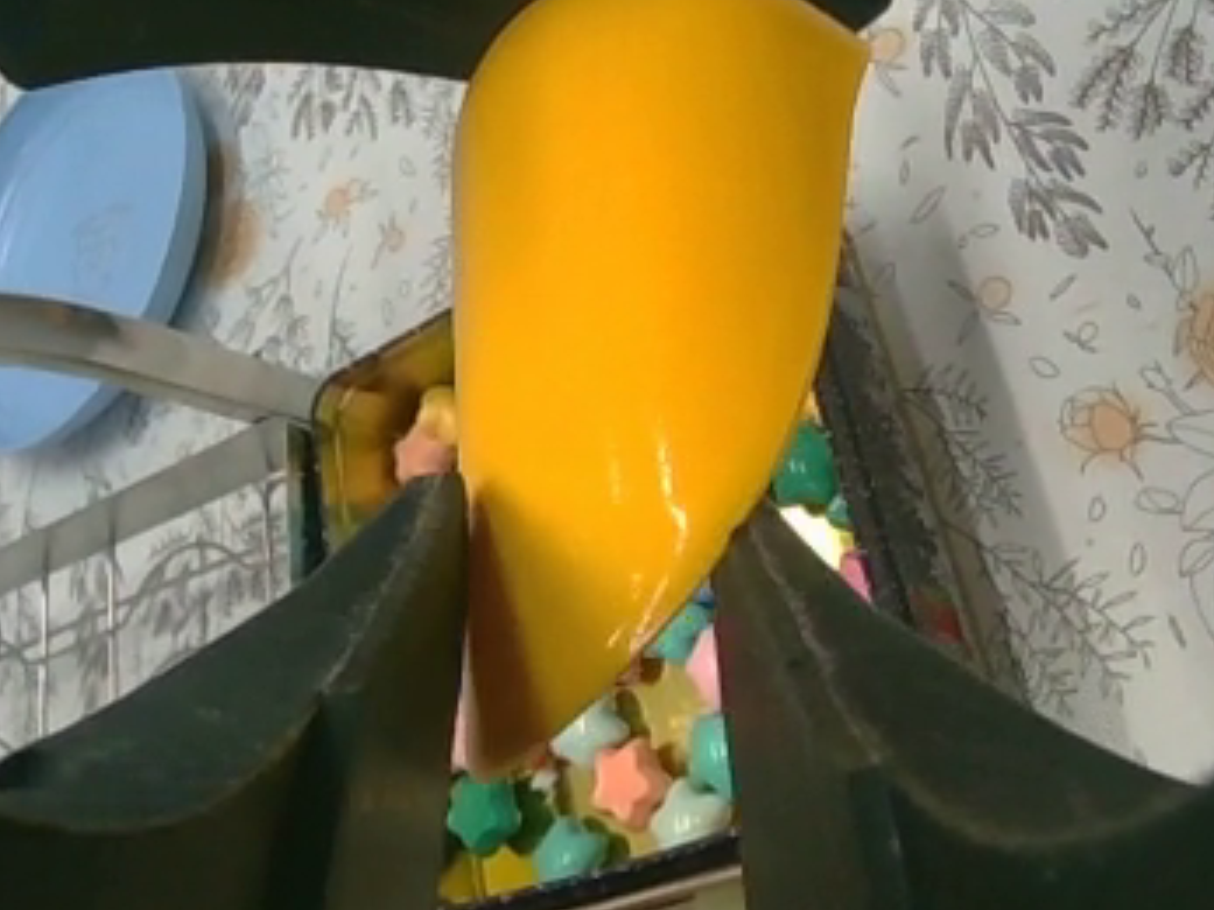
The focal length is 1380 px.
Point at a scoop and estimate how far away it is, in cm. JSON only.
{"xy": [648, 180], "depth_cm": 15.7}
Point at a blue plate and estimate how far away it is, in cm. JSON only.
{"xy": [82, 204], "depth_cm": 64.9}
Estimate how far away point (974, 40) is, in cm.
39.2
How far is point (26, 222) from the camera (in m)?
0.672
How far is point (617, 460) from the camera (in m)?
0.140
